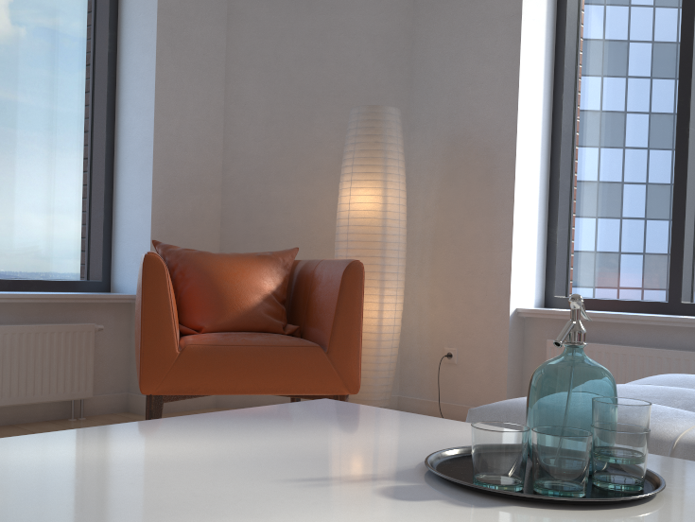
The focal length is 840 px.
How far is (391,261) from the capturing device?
4.02 m

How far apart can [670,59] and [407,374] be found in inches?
79.4

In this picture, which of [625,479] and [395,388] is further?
[395,388]

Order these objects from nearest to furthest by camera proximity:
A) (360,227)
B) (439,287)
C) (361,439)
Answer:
1. (361,439)
2. (360,227)
3. (439,287)

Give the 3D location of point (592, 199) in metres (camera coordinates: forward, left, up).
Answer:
(4.36, -1.24, 0.31)

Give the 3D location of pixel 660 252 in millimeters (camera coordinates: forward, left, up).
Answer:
(4123, -1499, 40)

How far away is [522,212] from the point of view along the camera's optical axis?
418 centimetres

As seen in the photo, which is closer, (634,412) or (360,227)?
(634,412)

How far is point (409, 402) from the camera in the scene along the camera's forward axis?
14.6ft

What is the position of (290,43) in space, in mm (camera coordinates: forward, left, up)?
(4513, 304, 1154)

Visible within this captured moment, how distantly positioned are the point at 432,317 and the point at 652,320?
1117 mm

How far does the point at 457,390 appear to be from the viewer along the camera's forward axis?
428 centimetres

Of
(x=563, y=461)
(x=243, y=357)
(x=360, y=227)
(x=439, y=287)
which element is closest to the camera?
(x=563, y=461)

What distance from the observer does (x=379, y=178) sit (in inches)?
158

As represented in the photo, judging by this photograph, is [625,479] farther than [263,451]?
No

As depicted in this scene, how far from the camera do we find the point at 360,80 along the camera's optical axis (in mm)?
4536

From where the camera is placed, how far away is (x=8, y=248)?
4040mm

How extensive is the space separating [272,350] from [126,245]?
141 centimetres

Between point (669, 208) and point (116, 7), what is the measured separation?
9.67 ft

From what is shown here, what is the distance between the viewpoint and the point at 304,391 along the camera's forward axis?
3257 millimetres

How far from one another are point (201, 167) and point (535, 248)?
1.76 meters

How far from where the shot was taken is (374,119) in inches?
159

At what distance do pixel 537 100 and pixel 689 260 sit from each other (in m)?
1.06
